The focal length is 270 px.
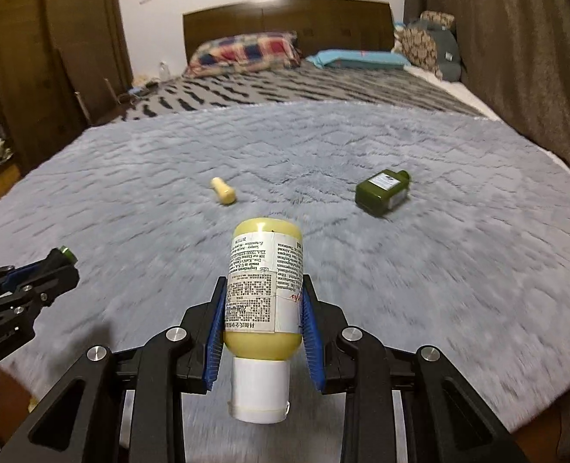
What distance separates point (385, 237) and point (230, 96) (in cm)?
86.2

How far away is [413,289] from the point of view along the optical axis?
0.208m

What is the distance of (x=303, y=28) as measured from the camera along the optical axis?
4.632 ft

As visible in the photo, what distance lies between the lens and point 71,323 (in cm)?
19.3

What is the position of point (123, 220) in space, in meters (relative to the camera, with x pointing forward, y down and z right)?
(0.312, -0.013, -0.217)

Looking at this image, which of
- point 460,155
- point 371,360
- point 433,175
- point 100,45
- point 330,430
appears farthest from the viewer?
point 100,45

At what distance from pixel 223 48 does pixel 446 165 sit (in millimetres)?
1440

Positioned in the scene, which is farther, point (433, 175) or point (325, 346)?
point (433, 175)

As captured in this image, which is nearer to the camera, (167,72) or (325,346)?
(325,346)

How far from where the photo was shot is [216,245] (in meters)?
0.272

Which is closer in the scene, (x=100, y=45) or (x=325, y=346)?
(x=325, y=346)

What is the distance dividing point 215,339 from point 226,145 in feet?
1.475

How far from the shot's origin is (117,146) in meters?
0.539

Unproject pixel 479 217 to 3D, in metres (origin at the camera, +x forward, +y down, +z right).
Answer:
(0.277, -0.015, 0.253)

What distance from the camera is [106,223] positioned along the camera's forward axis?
0.310 metres

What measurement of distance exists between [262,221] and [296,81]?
3.428 feet

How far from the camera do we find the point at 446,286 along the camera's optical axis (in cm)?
20.5

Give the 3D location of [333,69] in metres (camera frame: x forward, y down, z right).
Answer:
(1.219, -0.860, 0.278)

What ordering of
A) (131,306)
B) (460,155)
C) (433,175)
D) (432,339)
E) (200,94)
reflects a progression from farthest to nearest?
(200,94)
(460,155)
(433,175)
(131,306)
(432,339)

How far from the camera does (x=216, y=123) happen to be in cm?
58.4

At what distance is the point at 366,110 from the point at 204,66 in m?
1.172

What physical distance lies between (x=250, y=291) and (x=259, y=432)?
0.129m

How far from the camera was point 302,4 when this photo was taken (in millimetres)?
1309
